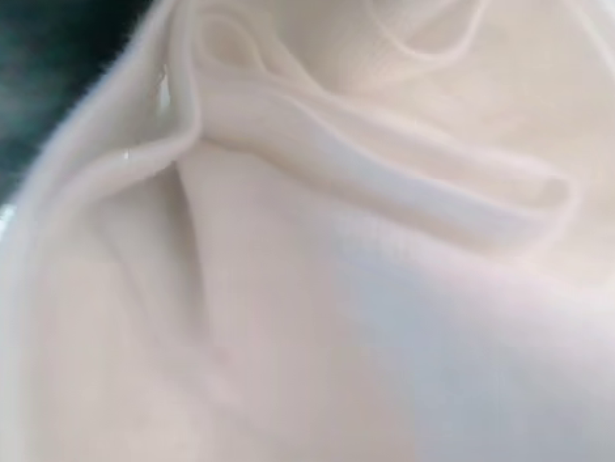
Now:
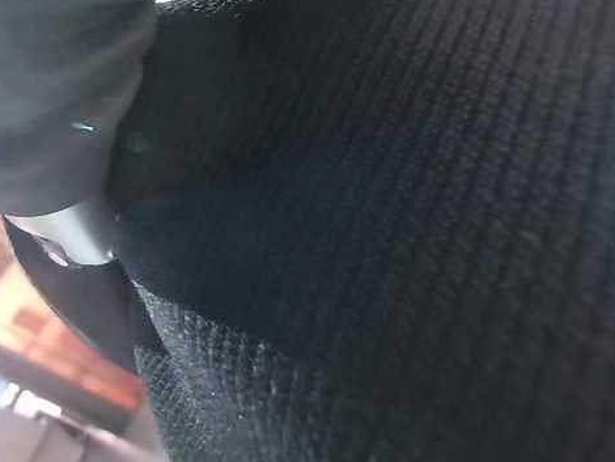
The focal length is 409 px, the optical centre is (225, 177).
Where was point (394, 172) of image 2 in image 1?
out of view
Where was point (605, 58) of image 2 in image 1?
out of view
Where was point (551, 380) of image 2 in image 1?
out of view
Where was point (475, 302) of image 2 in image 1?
out of view
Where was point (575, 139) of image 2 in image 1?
out of view
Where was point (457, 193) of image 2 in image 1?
out of view
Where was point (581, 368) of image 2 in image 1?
out of view
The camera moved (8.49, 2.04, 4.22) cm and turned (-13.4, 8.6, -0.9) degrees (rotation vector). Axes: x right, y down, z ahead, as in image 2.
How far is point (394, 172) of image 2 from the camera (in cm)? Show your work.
Same point in image 1: out of view, so can't triangulate
Estimated depth ~ 8.1 cm
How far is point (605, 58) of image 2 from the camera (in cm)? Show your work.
Same point in image 1: out of view, so can't triangulate
Estimated depth ~ 7.6 cm
